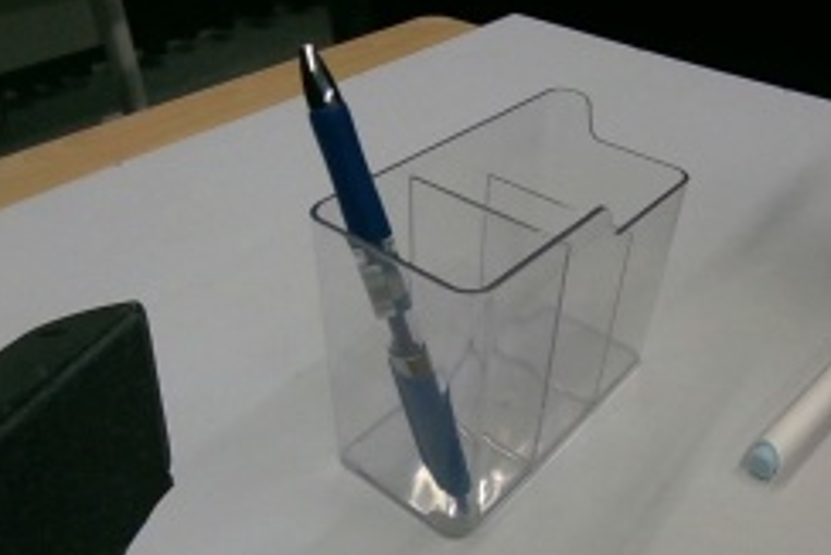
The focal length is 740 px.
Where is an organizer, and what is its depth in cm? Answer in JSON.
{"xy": [495, 314], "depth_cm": 18.9}
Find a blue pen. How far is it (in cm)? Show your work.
Position in the image: (427, 400)
Endpoints: (307, 45), (462, 510)
Size in the image = √((462 - 307)² + (510 - 45)²) = 490 px
True size ≈ 14.6 cm
Distance = focal length × true size / size in the image = 740 × 14.6 / 490 = 22.0 cm
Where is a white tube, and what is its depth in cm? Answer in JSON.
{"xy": [788, 440], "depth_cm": 27.5}
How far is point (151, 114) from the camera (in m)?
0.528
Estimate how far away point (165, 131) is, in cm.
50.5
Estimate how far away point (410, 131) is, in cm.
48.0
